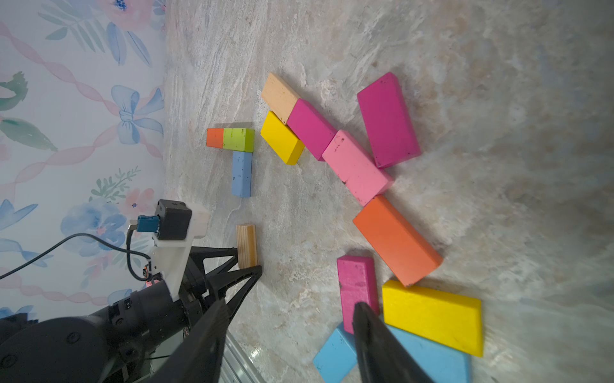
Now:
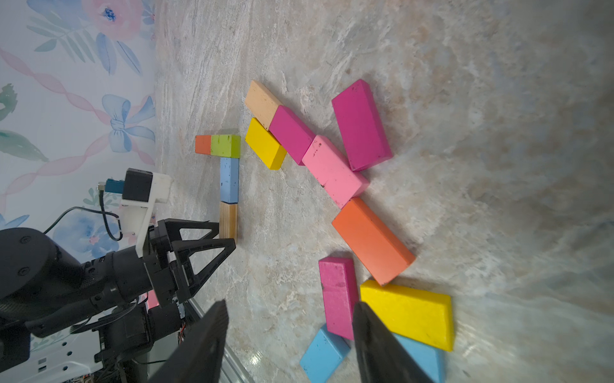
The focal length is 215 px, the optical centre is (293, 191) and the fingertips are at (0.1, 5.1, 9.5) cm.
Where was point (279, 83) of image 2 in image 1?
[298, 76]
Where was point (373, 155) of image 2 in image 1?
[402, 151]
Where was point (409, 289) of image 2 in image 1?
[434, 291]
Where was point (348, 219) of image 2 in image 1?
[371, 217]
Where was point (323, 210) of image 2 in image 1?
[342, 207]
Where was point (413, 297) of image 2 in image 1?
[441, 300]
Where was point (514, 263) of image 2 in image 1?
[554, 268]
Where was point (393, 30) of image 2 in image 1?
[427, 21]
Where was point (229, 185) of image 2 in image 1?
[242, 179]
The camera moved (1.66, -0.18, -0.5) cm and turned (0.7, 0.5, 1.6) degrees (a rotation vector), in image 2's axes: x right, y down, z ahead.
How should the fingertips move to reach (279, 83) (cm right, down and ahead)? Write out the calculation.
In image 1: (298, 76)
Lens distortion: small
With the camera's turn undone = (298, 76) rotated by (-0.7, -0.5, -1.6) degrees = (293, 79)
Shift in x = 293 - 279 = 14 px
Pixels from centre = 293 - 293 = 0 px
Depth = (focal length × move right - pixels from centre × move ahead) / shift = (215 × 1.66 - 0 × (-0.5)) / 14 = (356.9 - 0) / 14 = 356.9 / 14 = 25.5 cm
Right of the camera ≈ -1.7 cm
Down from the camera ≈ -12.0 cm
From the fingertips = (right, down, depth) - fingertips = (-1.7, -12.0, 25.5) - (0.1, 5.1, 9.5) = (-1.8, -17.1, 16.0) cm
Between the fingers? no
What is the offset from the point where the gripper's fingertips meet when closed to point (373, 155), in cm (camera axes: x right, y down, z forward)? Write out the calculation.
In image 1: (402, 151)
Lens distortion: small
With the camera's turn undone = (402, 151) rotated by (-0.7, -0.5, -1.6) degrees = (398, 151)
Shift in x = 398 - 373 = 25 px
Pixels from centre = 398 - 293 = 105 px
Depth = (focal length × move right - pixels from centre × move ahead) / shift = (215 × 1.66 - 105 × (-0.5)) / 25 = (356.9 - (-52.5)) / 25 = 409.4 / 25 = 16.4 cm
Right of the camera = (x - centre x) × depth / focal length = (373 - 293) × 16.4 / 215 = 6.1 cm
Down from the camera = (y - centre y) × depth / focal length = (155 - 191) × 16.4 / 215 = -2.7 cm
From the fingertips = (right, down, depth) - fingertips = (6.1, -2.7, 16.4) - (0.1, 5.1, 9.5) = (6.0, -7.8, 6.9) cm
Between the fingers? no
